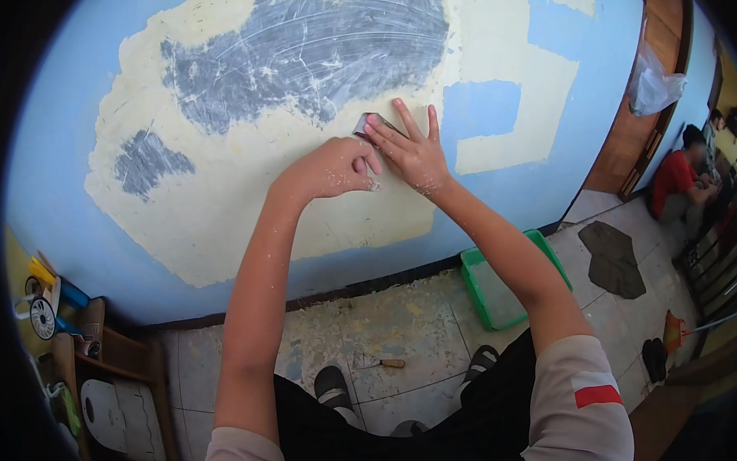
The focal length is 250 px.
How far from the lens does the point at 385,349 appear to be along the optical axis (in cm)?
78.9

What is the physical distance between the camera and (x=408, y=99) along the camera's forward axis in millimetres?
376

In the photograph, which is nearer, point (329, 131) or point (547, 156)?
point (329, 131)

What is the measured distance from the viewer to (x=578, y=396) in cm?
12.5

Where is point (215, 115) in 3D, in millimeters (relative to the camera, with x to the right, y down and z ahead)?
(-246, -180, 311)

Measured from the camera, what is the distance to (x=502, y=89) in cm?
37.7

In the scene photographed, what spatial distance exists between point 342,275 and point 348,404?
1.410 feet

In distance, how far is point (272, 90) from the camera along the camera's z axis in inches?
12.29

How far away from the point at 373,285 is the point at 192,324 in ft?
2.741

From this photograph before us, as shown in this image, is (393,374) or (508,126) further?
(393,374)

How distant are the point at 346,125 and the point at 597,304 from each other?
120.0 cm

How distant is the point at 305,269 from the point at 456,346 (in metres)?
0.565

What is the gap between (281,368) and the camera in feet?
2.522

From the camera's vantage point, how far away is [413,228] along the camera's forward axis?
0.661 m

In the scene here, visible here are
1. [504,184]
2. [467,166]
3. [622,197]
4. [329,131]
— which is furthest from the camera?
[622,197]

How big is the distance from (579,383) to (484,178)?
0.526 m

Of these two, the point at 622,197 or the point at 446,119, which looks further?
the point at 622,197

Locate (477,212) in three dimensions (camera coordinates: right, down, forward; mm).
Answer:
(169, -29, 365)

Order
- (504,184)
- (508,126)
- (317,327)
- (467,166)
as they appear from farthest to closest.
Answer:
1. (317,327)
2. (504,184)
3. (467,166)
4. (508,126)

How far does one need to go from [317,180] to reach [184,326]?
1.114 meters

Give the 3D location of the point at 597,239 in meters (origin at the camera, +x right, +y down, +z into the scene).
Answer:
(1.242, 0.048, 0.934)

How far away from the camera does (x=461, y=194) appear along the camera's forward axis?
0.391 metres

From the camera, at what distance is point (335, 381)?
697 millimetres
